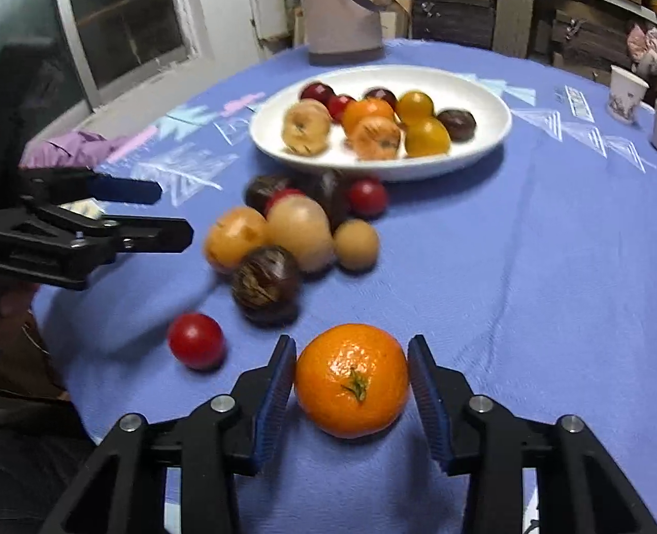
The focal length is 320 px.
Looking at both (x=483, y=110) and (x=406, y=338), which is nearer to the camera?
(x=406, y=338)

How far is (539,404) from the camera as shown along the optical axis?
0.386 ft

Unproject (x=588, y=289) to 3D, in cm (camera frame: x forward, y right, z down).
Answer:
(15.0, 16.3, 1.5)

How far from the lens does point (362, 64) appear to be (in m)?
0.510

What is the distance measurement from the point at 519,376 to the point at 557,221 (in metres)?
0.133

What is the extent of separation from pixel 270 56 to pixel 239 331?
5.756 feet

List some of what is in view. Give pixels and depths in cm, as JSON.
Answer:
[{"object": "mandarin", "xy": [352, 380], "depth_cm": 10.2}]

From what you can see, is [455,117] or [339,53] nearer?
[455,117]

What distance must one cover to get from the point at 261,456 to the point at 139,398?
0.128 metres

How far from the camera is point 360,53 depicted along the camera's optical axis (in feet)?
1.641

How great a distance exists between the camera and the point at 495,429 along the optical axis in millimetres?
62

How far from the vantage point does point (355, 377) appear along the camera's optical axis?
0.102m

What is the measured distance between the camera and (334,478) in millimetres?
114

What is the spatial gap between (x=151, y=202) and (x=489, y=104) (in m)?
0.331

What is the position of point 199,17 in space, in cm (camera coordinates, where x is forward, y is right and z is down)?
(104.8, -62.8, -115.9)

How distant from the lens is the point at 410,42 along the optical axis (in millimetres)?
580

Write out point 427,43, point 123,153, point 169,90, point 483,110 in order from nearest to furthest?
point 483,110, point 123,153, point 427,43, point 169,90

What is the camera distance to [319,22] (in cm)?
46.5
